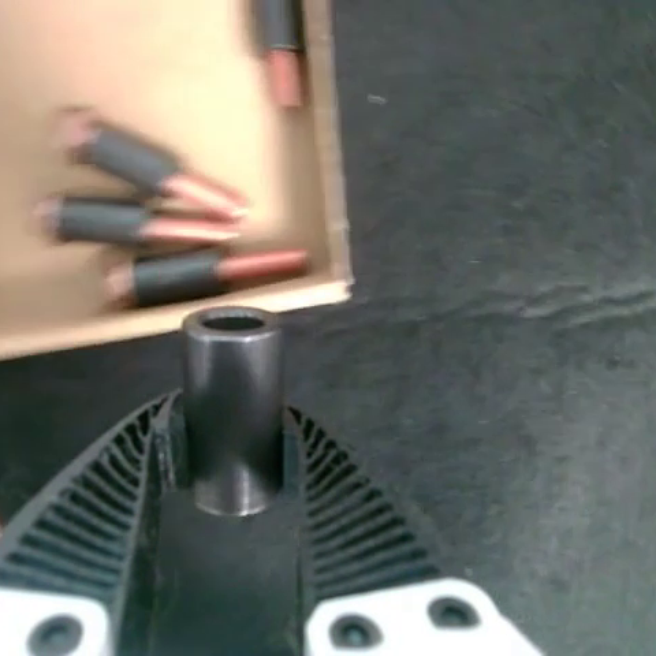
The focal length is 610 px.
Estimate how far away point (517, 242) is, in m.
0.222
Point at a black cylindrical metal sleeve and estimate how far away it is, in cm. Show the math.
Pixel: (231, 395)
Edge pixels: (233, 308), (233, 514)
Span in the image = 514 - 308 = 206 px
True span ≈ 4.1 cm
Distance from the camera = focal length · true span / span in the image = 610 · 4.1 / 206 = 12.1 cm
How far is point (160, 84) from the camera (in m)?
0.229
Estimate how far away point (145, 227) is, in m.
0.225
